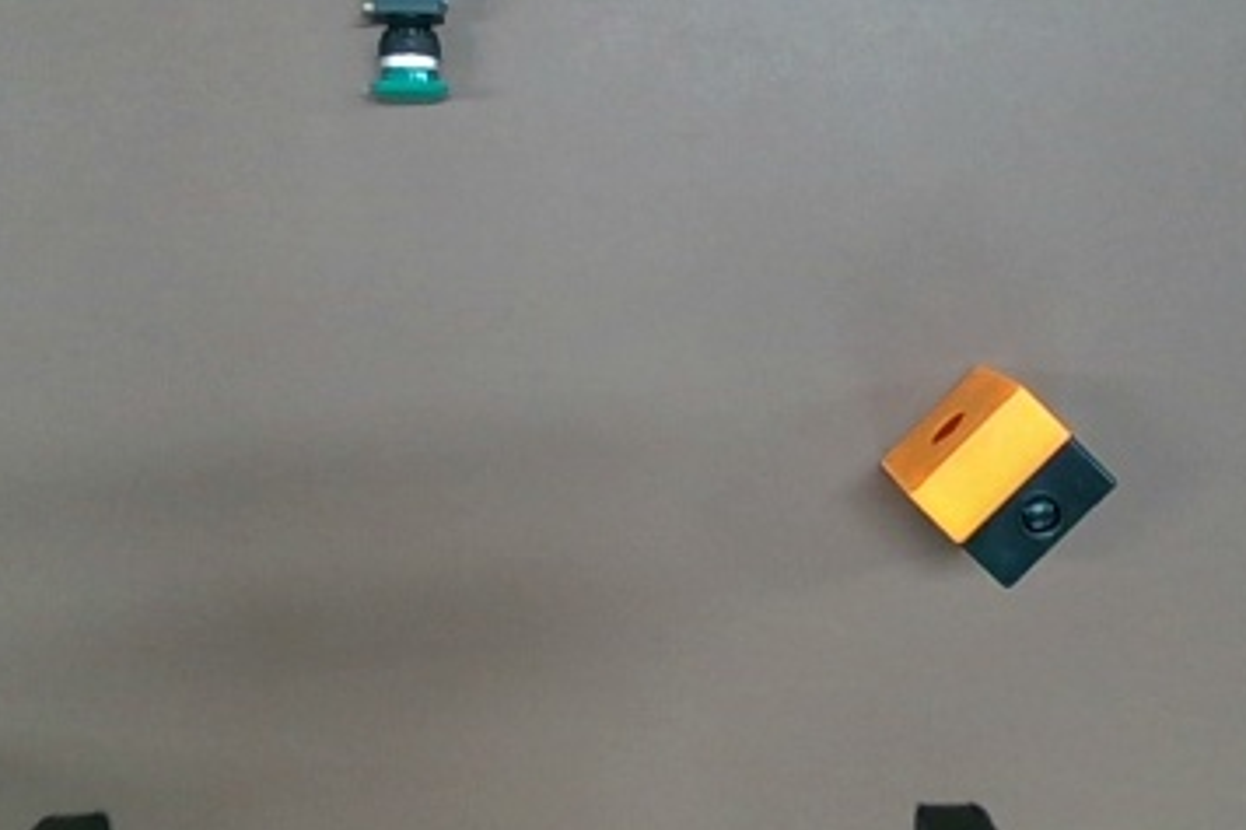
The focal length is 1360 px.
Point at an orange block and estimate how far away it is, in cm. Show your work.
Location: (967, 457)
Endpoints: (918, 506), (1030, 394)
Size in the image = sqrt((1030 - 918)**2 + (506 - 394)**2) = 158 px
Physical size ~ 7.1 cm
Depth = focal length * physical size / size in the image = 1360 * 7.1 / 158 = 61.1 cm
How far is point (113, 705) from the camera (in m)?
0.711
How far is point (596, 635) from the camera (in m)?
0.704
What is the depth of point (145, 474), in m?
0.696
